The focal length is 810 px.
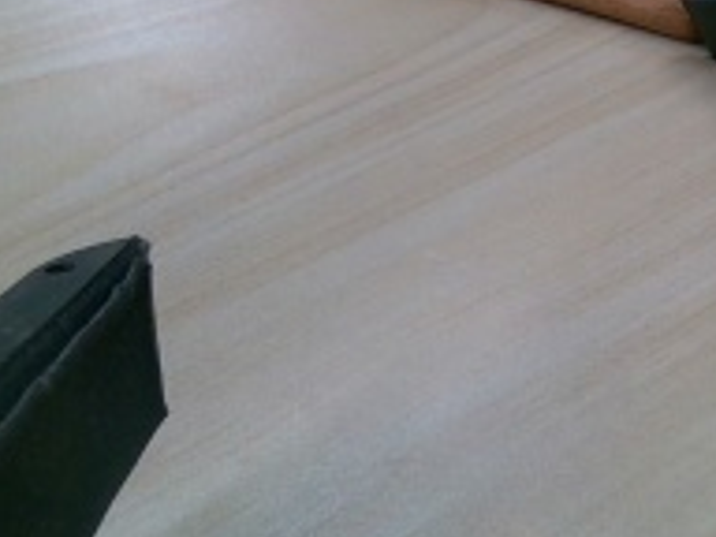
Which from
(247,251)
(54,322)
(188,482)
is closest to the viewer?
(54,322)

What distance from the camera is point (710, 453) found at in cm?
14.1

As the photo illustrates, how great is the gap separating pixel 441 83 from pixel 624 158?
46 millimetres

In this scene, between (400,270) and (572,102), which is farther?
(572,102)

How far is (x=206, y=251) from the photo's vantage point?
157 millimetres

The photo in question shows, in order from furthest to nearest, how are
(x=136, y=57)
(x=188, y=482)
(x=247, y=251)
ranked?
(x=136, y=57) → (x=247, y=251) → (x=188, y=482)

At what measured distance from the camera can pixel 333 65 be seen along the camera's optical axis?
0.619 ft

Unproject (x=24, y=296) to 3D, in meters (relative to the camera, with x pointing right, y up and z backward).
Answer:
(-0.032, -0.003, -0.081)

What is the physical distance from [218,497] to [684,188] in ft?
0.386

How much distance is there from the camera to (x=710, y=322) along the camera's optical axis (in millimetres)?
156

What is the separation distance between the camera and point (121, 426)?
8.8 centimetres

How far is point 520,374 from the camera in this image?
14.7cm

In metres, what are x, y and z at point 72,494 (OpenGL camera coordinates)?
(-0.026, -0.021, -0.079)

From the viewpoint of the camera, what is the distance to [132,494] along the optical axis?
131 mm

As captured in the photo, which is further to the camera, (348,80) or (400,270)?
(348,80)

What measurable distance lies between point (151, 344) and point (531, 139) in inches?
4.41

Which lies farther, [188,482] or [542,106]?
[542,106]

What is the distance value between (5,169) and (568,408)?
118mm

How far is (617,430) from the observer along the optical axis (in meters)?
0.142

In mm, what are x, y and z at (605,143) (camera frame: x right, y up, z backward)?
(57, 29, -181)

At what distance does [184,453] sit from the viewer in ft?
0.444

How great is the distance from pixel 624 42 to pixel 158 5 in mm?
117

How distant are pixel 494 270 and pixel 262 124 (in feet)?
0.196
